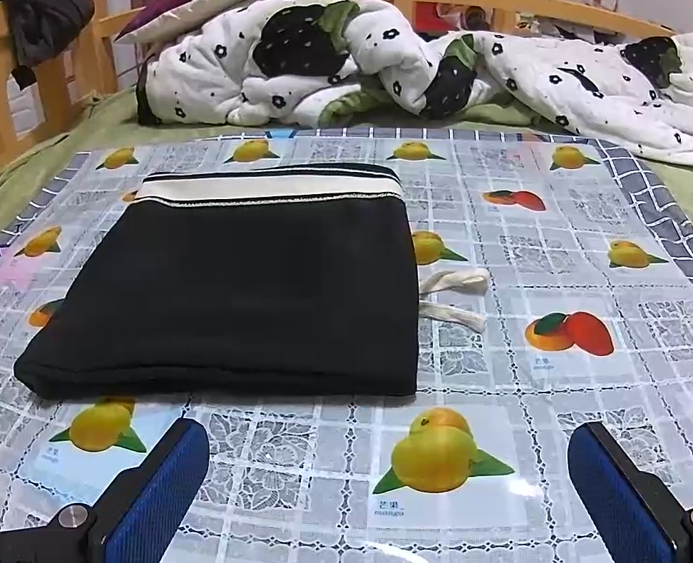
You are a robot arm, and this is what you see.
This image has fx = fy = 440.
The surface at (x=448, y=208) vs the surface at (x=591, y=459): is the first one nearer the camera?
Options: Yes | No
No
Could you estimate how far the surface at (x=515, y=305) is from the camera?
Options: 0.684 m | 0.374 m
0.374 m
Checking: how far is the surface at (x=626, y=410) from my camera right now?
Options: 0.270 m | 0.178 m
0.270 m
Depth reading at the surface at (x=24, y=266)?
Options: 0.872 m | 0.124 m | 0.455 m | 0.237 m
0.455 m
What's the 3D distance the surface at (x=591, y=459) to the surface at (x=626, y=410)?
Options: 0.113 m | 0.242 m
0.242 m
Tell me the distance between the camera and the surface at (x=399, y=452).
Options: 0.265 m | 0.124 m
0.265 m
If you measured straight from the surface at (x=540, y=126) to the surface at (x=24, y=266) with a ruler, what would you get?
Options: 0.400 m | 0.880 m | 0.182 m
0.880 m
